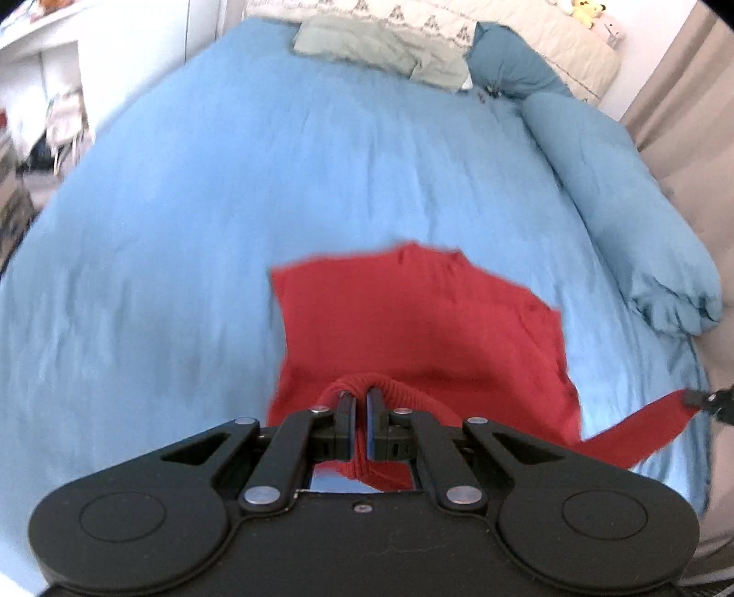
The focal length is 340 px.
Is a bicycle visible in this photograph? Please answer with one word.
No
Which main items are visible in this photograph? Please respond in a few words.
Red garment, blue bedding, pillows, black gripper, curtain.
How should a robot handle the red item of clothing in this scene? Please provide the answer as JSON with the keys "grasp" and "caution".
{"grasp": "Pinch the fabric gently at an edge", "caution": "Avoid pulling hard, which could stretch or snag the fabric"}
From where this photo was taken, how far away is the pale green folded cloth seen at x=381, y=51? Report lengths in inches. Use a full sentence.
The estimated depth of the pale green folded cloth seen at x=381, y=51 from the camera is 34.5 inches.
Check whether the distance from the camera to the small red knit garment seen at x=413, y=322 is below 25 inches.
yes
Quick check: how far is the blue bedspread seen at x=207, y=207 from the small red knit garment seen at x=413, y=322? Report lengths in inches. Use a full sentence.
The distance separating the blue bedspread seen at x=207, y=207 and the small red knit garment seen at x=413, y=322 is roughly 13.5 inches.
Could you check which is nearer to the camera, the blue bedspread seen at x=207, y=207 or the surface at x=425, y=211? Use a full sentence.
Between the blue bedspread seen at x=207, y=207 and the surface at x=425, y=211, the one closer to the camera is the blue bedspread seen at x=207, y=207.
